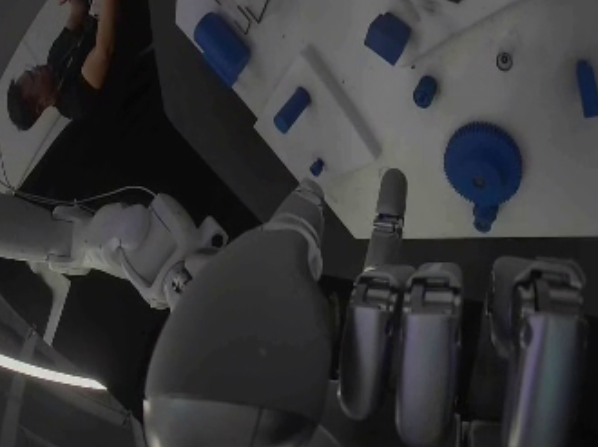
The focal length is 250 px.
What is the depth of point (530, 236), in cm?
18.6
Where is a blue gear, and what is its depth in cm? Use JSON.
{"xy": [481, 160], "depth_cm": 15.4}
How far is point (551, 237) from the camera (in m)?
0.17
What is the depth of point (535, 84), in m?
0.11
